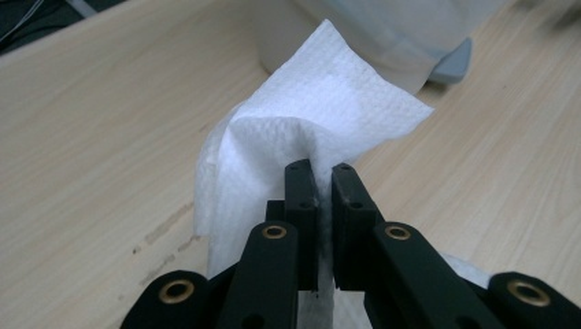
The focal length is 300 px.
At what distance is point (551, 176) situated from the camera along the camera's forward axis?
0.255 m

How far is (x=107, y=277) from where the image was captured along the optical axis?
0.212 m

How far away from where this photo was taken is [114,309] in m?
0.201

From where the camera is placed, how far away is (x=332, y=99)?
0.114 m

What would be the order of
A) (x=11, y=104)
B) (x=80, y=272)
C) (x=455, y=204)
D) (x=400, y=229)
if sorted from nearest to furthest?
(x=400, y=229)
(x=80, y=272)
(x=455, y=204)
(x=11, y=104)

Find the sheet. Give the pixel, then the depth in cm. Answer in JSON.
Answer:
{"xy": [308, 130], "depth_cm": 10.0}

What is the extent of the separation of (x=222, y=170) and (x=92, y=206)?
0.641 ft

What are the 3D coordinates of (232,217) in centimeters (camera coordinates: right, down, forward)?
(-2.2, 2.0, 11.3)

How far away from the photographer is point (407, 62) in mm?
229

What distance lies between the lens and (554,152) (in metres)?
0.267

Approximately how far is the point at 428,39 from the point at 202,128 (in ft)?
0.666

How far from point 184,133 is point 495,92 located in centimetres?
31.9

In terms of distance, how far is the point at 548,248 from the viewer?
0.222m

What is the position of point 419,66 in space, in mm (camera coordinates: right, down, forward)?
(104, -79, 238)

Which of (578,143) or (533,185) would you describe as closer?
(533,185)

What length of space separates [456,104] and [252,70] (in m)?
0.216

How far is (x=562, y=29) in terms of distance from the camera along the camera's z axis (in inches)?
14.27

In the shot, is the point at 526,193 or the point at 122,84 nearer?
the point at 526,193
